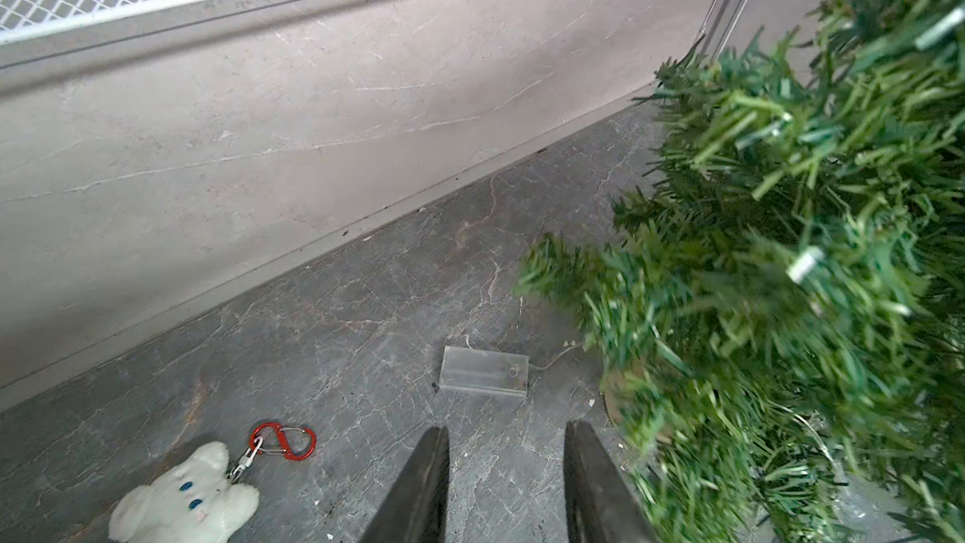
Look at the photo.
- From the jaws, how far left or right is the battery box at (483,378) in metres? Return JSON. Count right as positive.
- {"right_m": -0.022}
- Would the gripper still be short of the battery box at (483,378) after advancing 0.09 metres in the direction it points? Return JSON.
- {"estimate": true}
